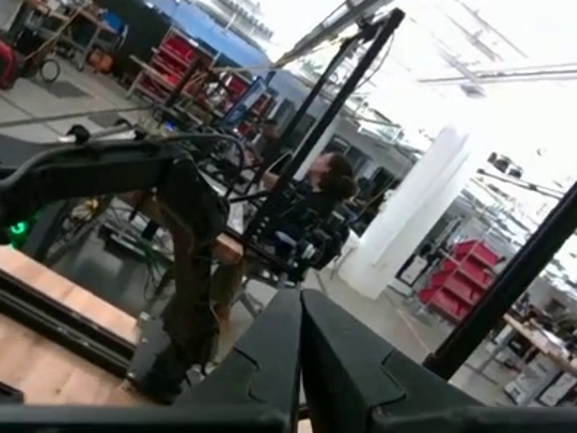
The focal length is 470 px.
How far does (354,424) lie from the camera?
6.5cm

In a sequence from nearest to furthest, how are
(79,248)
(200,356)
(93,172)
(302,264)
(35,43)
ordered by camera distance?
(93,172) < (200,356) < (302,264) < (79,248) < (35,43)

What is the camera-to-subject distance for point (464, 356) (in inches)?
30.02

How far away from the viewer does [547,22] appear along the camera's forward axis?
349.0 centimetres

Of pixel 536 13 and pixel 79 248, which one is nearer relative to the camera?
pixel 79 248

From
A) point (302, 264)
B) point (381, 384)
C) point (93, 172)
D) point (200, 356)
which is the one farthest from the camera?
point (302, 264)

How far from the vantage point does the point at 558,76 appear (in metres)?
3.730

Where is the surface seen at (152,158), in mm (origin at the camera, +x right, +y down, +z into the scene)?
(-134, -57, 455)

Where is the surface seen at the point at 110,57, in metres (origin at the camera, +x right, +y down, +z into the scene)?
(-2.018, -1.790, 5.232)

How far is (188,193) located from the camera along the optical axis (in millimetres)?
496

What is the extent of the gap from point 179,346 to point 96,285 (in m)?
1.880

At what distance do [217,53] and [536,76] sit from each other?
3107mm

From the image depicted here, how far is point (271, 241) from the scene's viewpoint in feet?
6.357

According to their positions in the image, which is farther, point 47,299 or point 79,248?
point 79,248

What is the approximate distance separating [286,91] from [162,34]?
153.3 cm

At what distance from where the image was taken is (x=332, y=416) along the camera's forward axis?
75 millimetres

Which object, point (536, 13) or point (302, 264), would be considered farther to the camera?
point (536, 13)

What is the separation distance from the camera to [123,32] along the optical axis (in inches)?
204.30

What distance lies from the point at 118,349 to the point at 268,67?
470.3 centimetres

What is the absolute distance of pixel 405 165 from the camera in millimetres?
5450

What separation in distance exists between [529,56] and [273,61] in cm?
242.6

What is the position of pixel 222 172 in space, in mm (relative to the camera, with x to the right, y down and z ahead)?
(-311, -201, 2179)

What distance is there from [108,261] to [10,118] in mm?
2223
